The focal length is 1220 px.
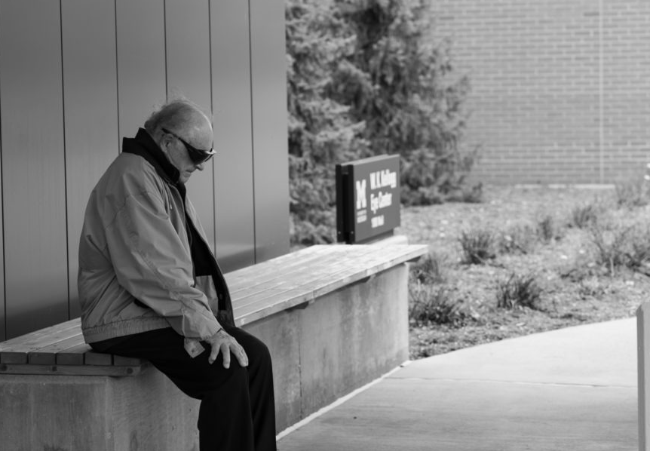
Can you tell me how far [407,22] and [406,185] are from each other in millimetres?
2380

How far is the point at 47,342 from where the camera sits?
4.89 metres

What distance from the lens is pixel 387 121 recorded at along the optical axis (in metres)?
18.0

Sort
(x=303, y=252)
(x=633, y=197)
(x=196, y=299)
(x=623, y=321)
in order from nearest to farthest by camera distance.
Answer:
(x=196, y=299) < (x=303, y=252) < (x=623, y=321) < (x=633, y=197)

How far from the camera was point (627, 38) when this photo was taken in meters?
18.6

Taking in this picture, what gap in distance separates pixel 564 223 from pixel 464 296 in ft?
13.2

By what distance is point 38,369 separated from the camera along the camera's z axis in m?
4.70

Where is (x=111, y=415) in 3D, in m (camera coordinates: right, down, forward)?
(-0.81, 0.73, 4.65)

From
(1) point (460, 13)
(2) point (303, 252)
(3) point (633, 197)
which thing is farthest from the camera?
(1) point (460, 13)

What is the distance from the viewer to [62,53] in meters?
5.47

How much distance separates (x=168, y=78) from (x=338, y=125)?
9.27 meters

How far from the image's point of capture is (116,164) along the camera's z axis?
4.67m

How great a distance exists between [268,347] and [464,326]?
367 centimetres

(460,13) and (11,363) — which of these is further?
(460,13)

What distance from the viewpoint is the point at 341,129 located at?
1541cm

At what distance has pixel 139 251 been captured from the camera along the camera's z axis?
445 centimetres

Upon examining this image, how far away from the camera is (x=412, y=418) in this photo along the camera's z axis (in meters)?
6.47

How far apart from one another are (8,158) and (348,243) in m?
3.47

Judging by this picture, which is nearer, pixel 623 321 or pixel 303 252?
pixel 303 252

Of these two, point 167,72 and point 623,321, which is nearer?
point 167,72

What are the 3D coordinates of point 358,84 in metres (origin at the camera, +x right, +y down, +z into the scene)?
(0.49, -2.04, 17.68)

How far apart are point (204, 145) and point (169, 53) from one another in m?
1.85

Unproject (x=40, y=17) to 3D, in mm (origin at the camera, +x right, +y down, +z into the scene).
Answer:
(-1236, -902, 5287)
